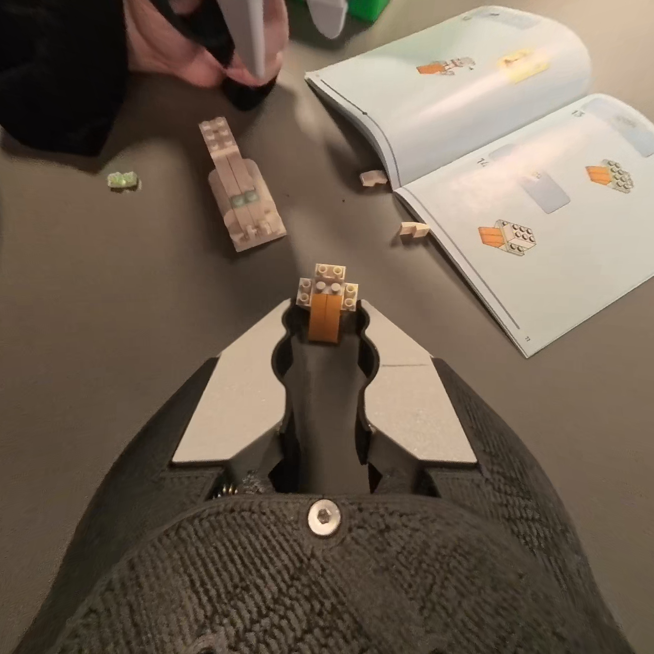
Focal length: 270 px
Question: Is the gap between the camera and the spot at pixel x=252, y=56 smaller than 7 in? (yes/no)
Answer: yes

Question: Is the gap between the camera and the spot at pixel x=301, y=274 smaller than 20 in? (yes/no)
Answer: yes

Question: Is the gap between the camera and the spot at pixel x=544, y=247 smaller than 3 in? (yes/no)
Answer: no

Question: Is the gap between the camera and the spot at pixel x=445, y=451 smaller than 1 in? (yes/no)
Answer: no

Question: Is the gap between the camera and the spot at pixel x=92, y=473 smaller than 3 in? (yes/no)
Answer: no

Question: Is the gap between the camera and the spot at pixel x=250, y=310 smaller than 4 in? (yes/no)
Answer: no

